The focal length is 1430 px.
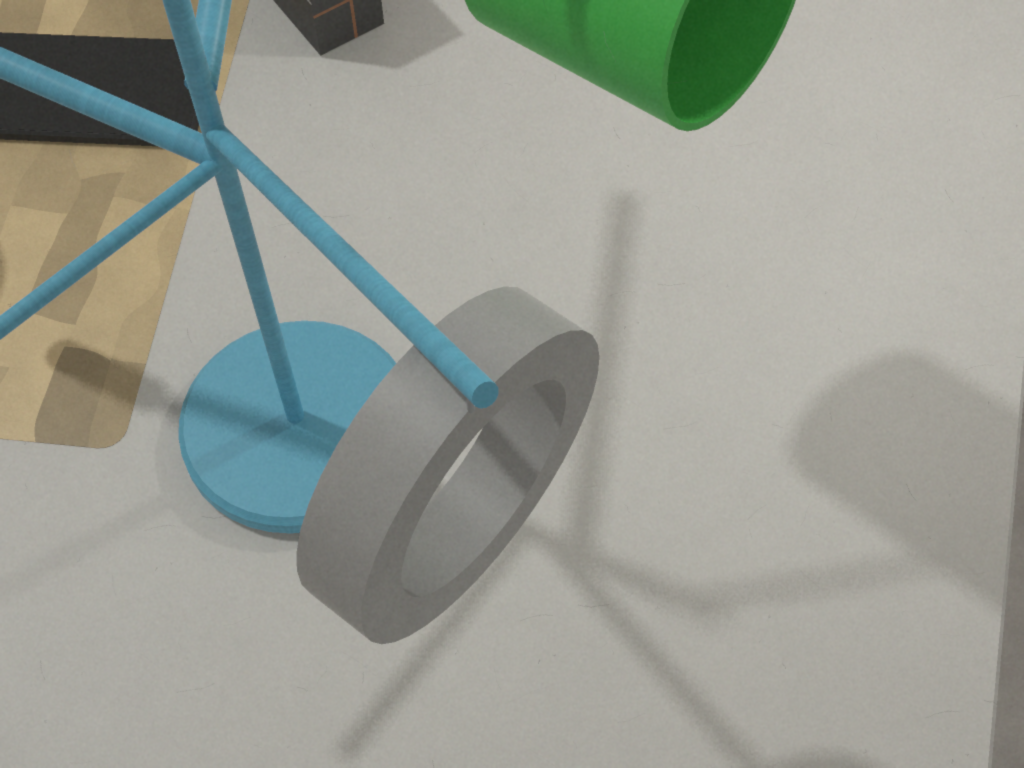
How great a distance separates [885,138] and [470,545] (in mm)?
431

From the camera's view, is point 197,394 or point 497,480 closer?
point 497,480

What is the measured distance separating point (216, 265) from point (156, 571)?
170 mm

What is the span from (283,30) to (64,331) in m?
0.23

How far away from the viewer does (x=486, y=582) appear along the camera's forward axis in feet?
2.12

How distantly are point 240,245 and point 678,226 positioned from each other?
0.902 feet

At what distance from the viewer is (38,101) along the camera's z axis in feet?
2.57

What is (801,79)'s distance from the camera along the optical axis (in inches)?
31.41

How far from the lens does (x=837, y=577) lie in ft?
2.12

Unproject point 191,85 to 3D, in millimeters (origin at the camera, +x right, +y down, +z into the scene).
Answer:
(-106, -99, 475)

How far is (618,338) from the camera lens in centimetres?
71.2

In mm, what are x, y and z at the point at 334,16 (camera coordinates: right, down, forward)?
(-98, -203, 792)

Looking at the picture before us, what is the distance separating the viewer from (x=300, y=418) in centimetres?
67.2

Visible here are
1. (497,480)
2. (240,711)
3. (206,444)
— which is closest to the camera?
(497,480)

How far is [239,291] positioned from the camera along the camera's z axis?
0.73m

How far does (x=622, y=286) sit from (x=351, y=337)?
5.53 inches

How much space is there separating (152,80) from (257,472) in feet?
0.85

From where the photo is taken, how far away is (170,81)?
0.79 metres

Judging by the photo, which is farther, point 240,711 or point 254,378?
point 254,378

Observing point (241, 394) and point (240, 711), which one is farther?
point (241, 394)

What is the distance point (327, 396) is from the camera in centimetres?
68.1

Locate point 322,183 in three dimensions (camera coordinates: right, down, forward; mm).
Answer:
(-101, -107, 764)

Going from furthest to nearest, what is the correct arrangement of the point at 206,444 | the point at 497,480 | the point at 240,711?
the point at 206,444, the point at 240,711, the point at 497,480
